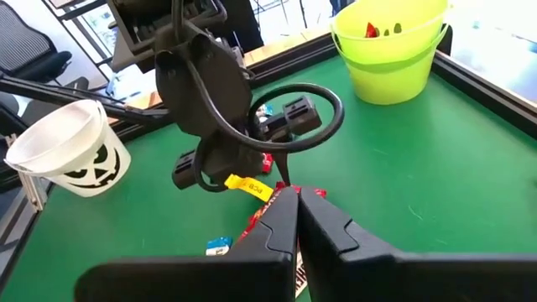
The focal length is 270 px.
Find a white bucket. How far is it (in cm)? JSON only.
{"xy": [70, 150], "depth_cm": 40.2}
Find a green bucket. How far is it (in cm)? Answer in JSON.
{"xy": [388, 83], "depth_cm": 37.8}
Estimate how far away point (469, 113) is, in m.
0.357
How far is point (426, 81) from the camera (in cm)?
40.4
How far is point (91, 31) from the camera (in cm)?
279.8
